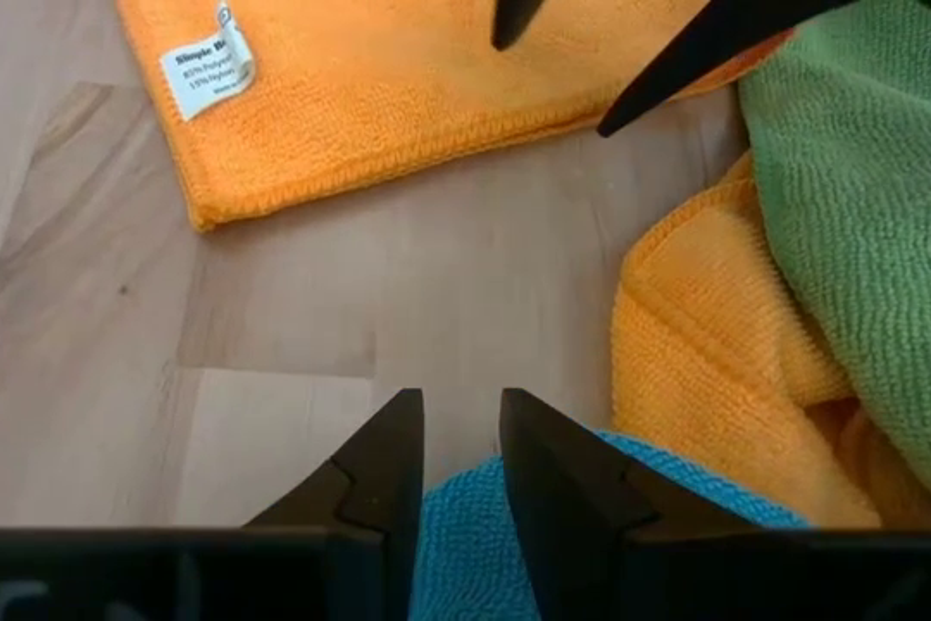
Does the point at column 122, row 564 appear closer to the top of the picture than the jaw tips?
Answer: No.
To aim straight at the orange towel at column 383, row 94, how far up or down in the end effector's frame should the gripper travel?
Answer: 5.8cm up.
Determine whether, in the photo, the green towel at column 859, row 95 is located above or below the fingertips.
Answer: In the photo, the green towel at column 859, row 95 is above the fingertips.
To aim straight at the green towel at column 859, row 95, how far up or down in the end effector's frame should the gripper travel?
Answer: 5.8cm up.
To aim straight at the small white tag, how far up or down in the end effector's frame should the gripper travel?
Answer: 6.5cm up.
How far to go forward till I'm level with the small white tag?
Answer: I'd say 7.0cm.
